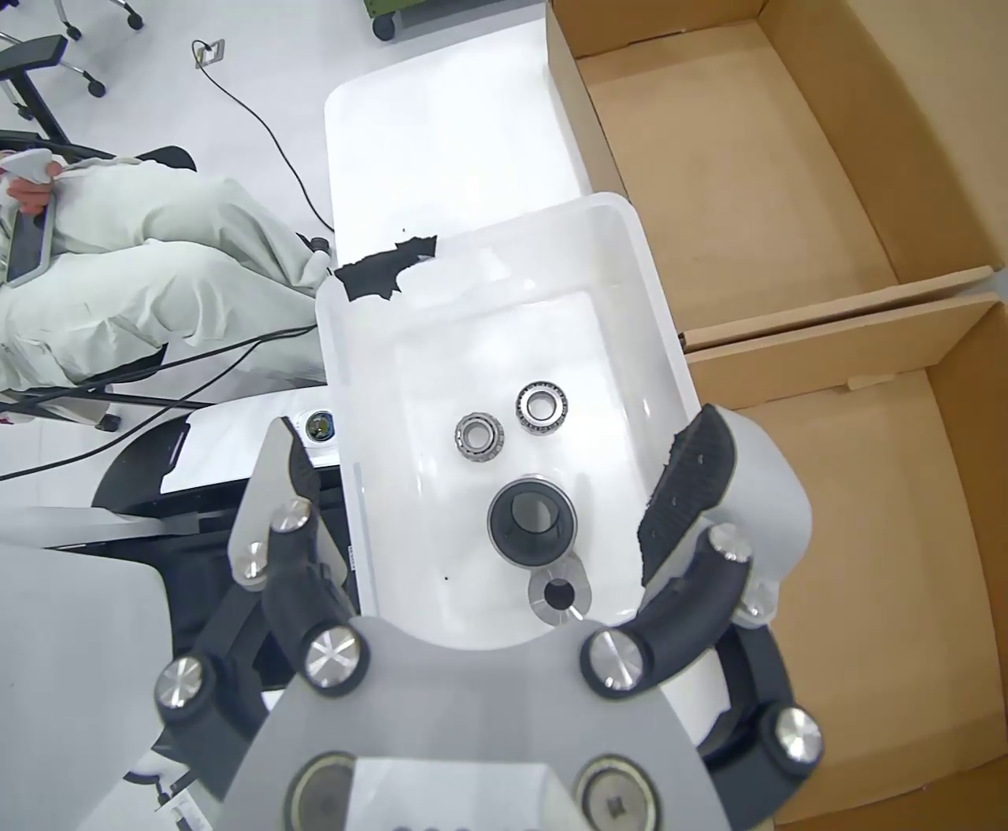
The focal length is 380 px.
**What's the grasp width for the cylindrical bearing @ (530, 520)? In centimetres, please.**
5.1 cm

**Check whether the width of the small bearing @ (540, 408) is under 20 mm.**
Nope

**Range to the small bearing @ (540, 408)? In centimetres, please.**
28.5 cm

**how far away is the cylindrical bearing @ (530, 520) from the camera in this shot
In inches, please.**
8.7 in

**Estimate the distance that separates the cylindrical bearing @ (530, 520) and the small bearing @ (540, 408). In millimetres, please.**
92 mm

